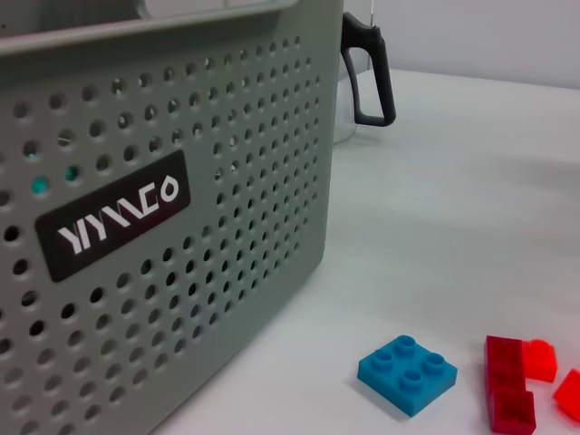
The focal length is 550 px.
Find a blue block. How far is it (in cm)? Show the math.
Position in the image: (407, 372)
Edges: (376, 350), (438, 396)
Span in the image = √((438 − 376)² + (396 − 350)²) = 77 px
Actual span ≈ 3.3 cm
Distance from the camera = focal length × actual span / span in the image = 550 × 3.3 / 77 = 23.6 cm
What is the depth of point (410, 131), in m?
0.59
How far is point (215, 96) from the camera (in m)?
0.20
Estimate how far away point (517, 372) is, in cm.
24.3
